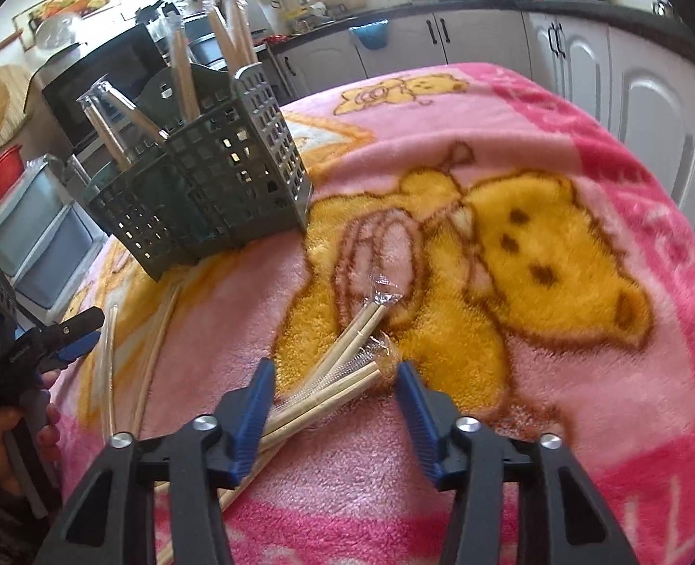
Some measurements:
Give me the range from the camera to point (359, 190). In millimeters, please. 221
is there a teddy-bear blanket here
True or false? True
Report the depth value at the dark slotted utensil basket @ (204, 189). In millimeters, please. 184
